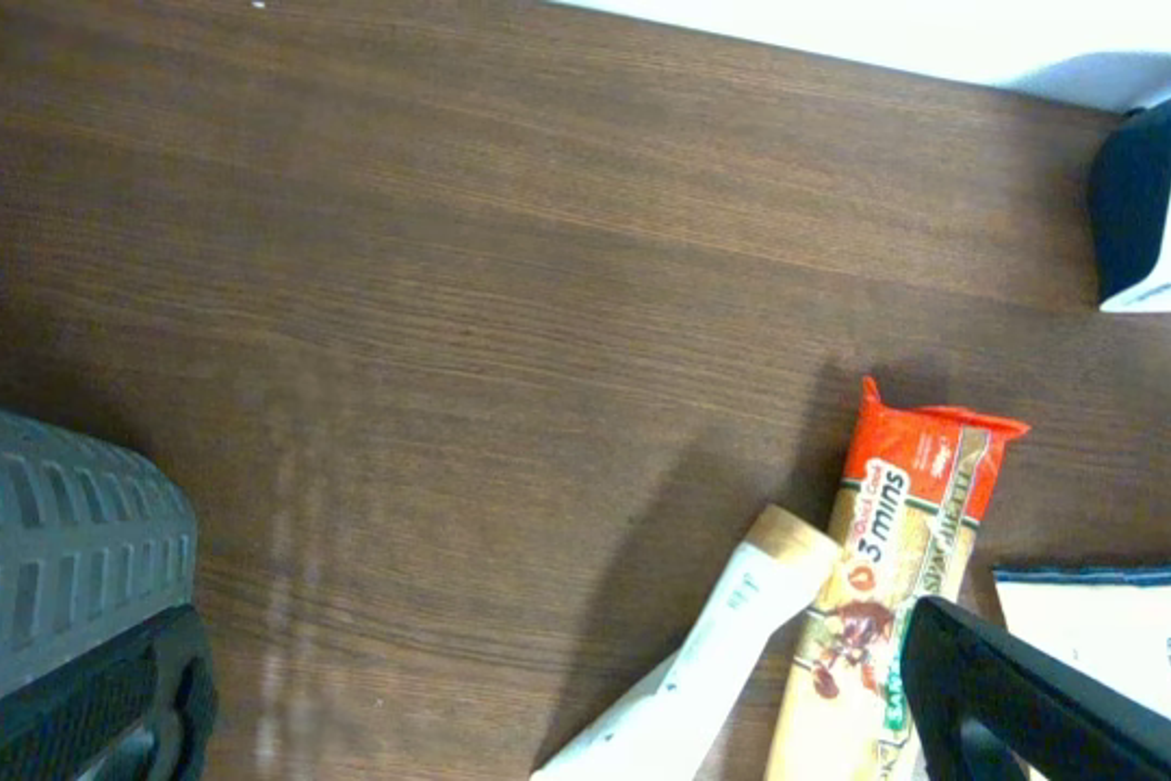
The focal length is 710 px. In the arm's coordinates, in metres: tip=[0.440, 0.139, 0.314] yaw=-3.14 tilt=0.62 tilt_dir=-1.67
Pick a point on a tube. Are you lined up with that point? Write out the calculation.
Tube: at (736, 649)
Spot straight below the gripper: (517, 534)
Gap right in the picture ≈ 0.122 m
Gap up in the picture ≈ -0.061 m
Picture right, in the arm's axes = (cos(yaw), sin(yaw)) = (cos(-3.14), sin(-3.14)) = (-1.000, -0.002)
Picture up, in the arm's axes = (-sin(yaw), cos(yaw)) = (0.002, -1.000)
Move = gap right · picture right + gap up · picture up = 0.122 · (-1.000, -0.002) + (-0.061) · (0.002, -1.000) = (-0.122, 0.061) m
Goal = tip + move = (0.440, 0.139) + (-0.122, 0.061) = (0.318, 0.200) m
Distance to move = √((-0.122)² + 0.061²) = 0.136 m
Lined up (within 0.02 m)? 0.136 ≥ 0.02, so no
